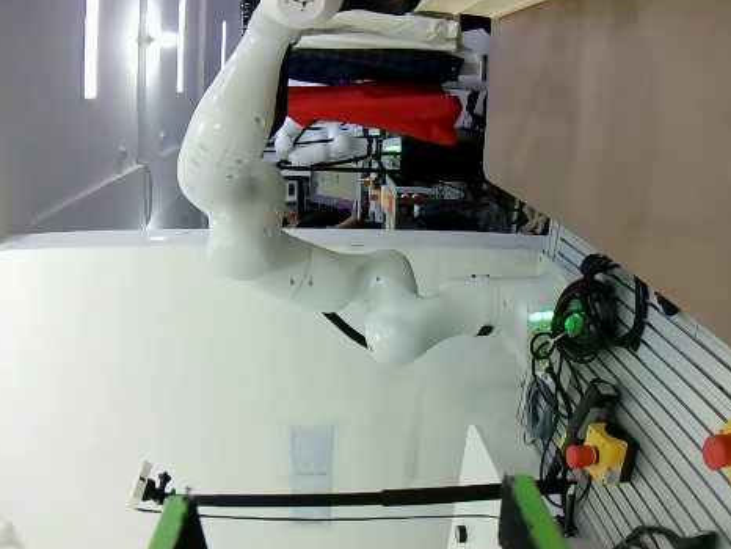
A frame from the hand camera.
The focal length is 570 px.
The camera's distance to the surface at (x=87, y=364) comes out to 6.3 feet.
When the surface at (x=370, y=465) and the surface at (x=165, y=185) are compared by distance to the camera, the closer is the surface at (x=370, y=465).
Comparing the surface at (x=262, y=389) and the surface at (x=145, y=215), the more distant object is the surface at (x=145, y=215).
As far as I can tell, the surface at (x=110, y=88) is 10.5 feet from the camera.
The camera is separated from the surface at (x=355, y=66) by 6.7 feet.
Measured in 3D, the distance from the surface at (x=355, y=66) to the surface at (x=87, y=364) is 4.9 feet.
